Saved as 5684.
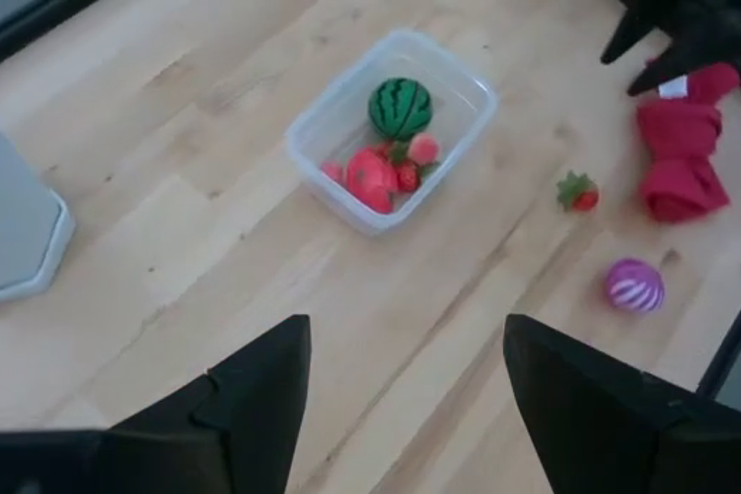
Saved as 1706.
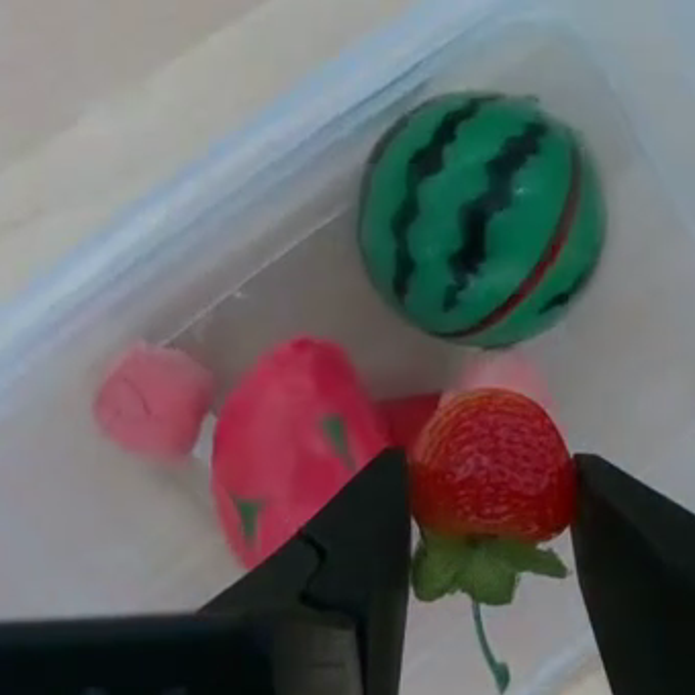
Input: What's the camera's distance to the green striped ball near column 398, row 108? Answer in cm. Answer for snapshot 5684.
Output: 41.9
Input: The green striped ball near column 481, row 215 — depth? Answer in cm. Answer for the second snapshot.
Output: 13.9
